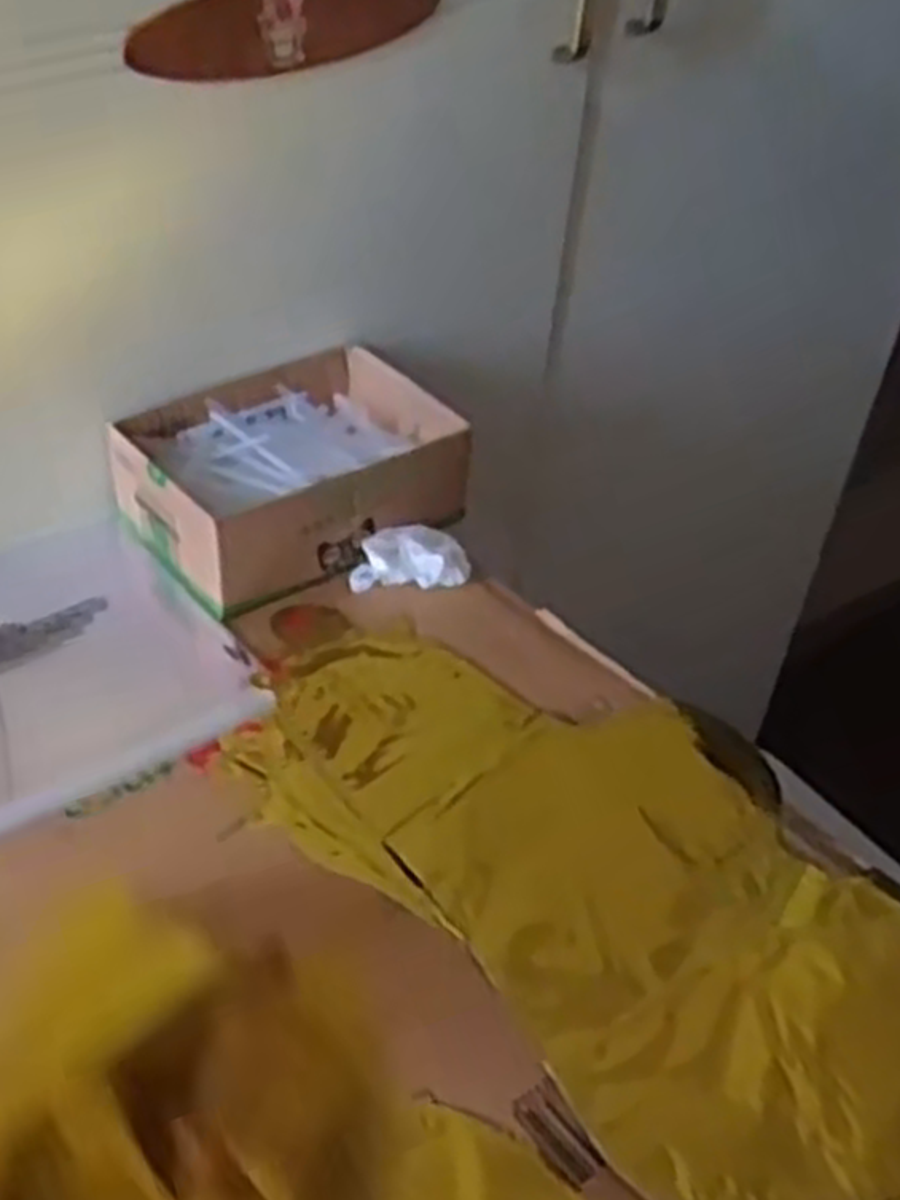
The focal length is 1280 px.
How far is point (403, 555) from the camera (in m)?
0.739
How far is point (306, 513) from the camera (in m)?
0.747
